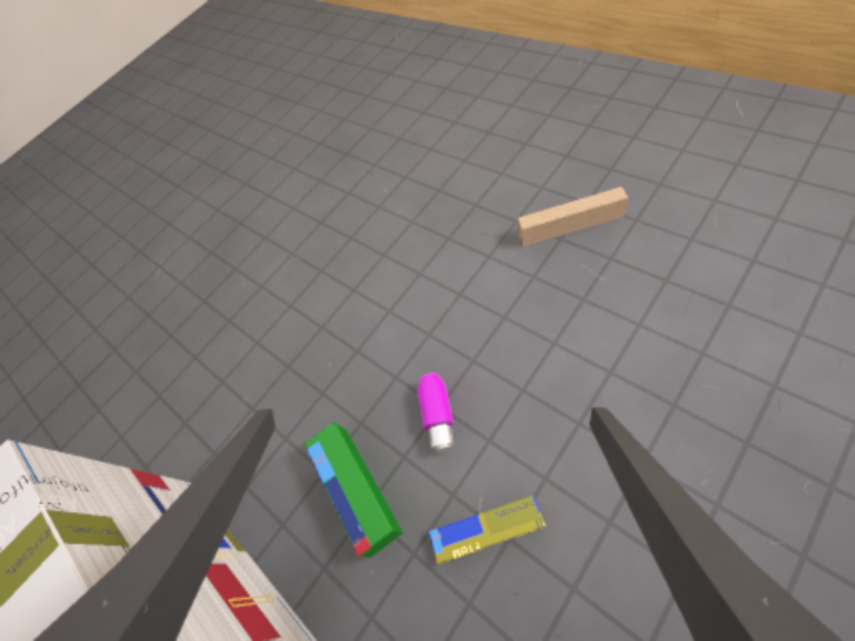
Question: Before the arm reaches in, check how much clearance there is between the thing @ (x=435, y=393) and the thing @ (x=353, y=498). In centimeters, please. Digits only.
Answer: 3.8

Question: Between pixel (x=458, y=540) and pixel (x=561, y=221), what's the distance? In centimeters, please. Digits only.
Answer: 20.6

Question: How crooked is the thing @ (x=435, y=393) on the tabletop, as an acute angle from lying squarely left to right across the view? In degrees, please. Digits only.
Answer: 80

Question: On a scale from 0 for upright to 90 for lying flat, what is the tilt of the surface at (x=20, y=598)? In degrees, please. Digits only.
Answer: 90

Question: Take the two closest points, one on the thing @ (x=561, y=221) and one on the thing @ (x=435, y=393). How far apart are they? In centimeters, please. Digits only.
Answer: 11.2

